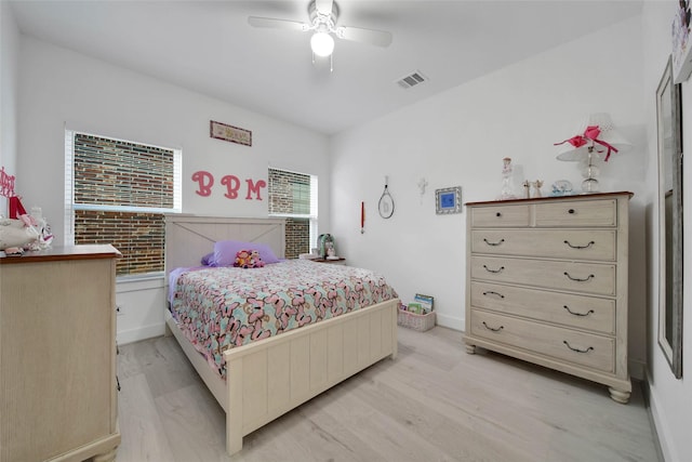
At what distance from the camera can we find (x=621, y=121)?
215 centimetres

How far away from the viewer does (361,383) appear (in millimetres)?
2014

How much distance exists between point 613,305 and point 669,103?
4.02 ft

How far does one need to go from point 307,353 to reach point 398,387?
0.76 meters

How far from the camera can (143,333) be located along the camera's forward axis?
109 inches

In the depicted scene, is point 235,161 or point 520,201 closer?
point 520,201

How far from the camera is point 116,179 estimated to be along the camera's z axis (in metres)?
2.73

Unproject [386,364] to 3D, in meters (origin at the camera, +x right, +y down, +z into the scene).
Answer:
(0.35, 1.15, 2.31)

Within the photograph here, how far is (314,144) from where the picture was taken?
4.46 meters

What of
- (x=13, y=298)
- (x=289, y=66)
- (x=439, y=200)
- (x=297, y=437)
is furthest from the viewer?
(x=439, y=200)

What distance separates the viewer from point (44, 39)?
7.61 feet

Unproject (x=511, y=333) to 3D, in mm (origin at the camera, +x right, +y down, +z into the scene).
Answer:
(1358, 840, 2193)

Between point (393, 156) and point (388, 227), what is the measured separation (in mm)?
1000

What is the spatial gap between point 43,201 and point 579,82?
480cm

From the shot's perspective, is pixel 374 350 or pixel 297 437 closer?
pixel 297 437

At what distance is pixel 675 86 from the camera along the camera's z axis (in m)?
1.24

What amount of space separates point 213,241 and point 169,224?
497mm

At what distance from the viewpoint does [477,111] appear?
2.95 m

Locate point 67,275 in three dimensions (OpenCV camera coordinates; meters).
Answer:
(-1.23, 0.20, 1.18)

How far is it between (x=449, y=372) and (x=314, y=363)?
1144mm

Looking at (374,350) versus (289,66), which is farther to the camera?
(289,66)

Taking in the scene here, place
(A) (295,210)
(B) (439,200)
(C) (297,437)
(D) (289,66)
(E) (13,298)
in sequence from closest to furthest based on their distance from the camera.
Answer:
(E) (13,298) → (C) (297,437) → (D) (289,66) → (B) (439,200) → (A) (295,210)

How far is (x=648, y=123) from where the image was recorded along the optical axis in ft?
6.46
